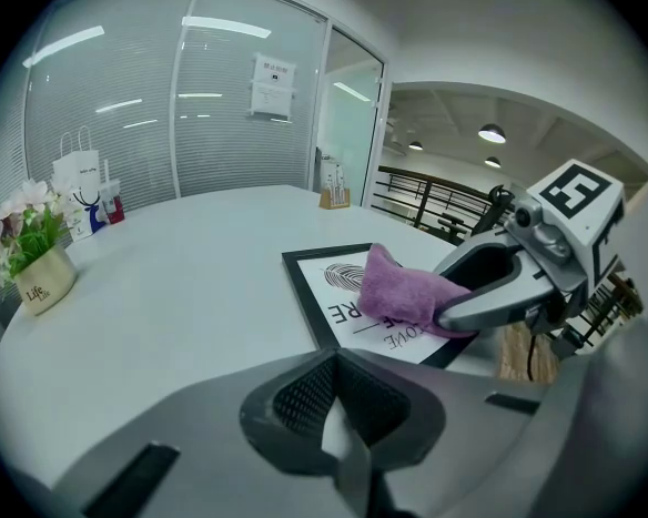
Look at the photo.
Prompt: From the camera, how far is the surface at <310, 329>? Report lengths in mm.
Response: 136 mm.

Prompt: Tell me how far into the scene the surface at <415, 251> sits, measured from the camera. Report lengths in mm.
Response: 295 mm.

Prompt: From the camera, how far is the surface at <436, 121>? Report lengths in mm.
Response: 2961 mm.

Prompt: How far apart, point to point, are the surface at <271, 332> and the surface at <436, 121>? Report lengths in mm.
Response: 5307 mm.

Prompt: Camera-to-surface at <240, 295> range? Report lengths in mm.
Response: 166 mm.

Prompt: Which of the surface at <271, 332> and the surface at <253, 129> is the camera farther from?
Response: The surface at <253, 129>.

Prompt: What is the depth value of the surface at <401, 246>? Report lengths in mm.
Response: 305 mm.

